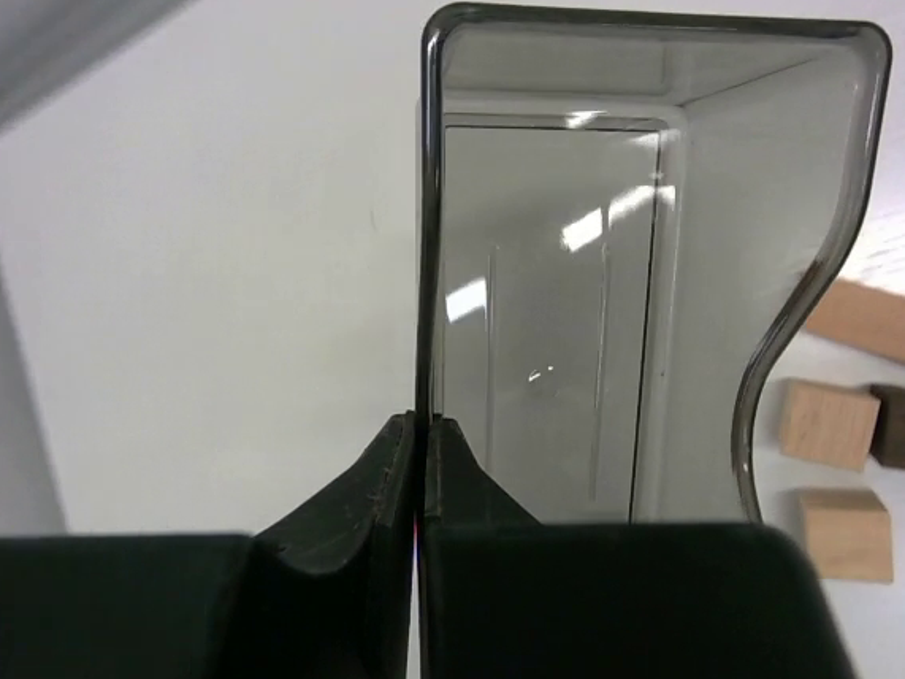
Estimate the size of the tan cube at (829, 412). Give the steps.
Real size ~ 3.1 cm
Edge pixels: (820, 462), (835, 385)
Apparent size = sqrt((835 - 820)**2 + (462 - 385)**2) = 78 px
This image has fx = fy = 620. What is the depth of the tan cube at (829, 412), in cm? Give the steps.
Distance = focal length * real size / apparent size = 620 * 3.1 / 78 = 24.6 cm
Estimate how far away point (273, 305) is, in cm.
38.6
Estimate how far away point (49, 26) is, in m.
0.435
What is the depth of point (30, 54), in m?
0.449
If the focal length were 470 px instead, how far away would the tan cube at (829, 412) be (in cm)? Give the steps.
Distance = focal length * real size / apparent size = 470 * 3.1 / 78 = 18.7 cm
